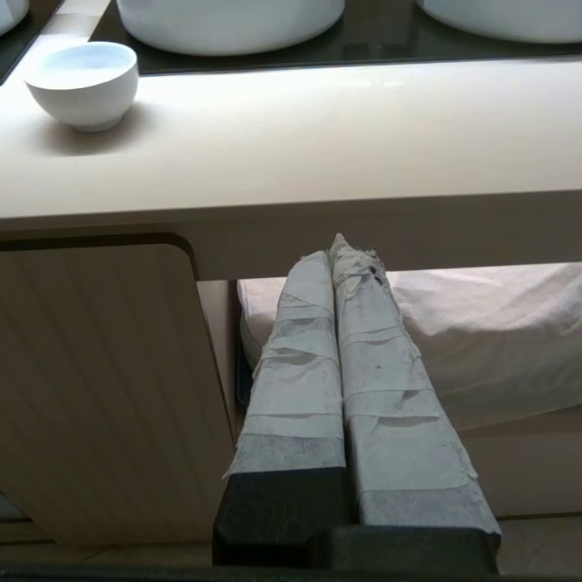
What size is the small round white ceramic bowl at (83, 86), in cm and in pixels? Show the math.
True size ~ 10.0 cm
Edge pixels: (28, 86), (137, 86)
Apparent size = 137 - 28 = 109 px
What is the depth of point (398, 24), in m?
0.713
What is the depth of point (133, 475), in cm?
82.9
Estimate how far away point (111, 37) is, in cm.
70.1
